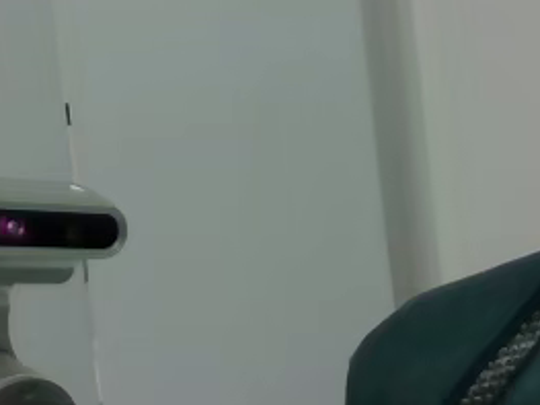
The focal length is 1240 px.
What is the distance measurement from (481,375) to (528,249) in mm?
775

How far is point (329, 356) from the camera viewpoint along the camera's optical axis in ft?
4.77

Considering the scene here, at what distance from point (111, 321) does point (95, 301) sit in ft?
0.10

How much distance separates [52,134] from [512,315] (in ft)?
3.69

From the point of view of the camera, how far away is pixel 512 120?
3.810 ft

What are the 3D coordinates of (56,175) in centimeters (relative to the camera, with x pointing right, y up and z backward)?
(-25.4, 3.2, -147.2)

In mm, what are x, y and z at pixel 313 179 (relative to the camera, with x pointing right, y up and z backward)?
(50, 26, -1450)

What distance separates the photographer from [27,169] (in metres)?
1.48

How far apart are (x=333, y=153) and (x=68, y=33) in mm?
339

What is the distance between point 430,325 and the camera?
436mm

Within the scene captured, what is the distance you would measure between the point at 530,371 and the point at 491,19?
2.729 feet

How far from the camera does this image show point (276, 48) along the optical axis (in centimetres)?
144.6

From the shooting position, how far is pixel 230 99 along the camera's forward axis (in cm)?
145.4

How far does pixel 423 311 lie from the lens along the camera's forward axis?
44.6 centimetres

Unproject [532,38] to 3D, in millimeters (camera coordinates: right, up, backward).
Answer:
(232, 145, -1111)

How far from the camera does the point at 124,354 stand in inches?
58.07

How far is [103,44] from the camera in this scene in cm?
145.6

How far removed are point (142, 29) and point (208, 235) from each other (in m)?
0.25
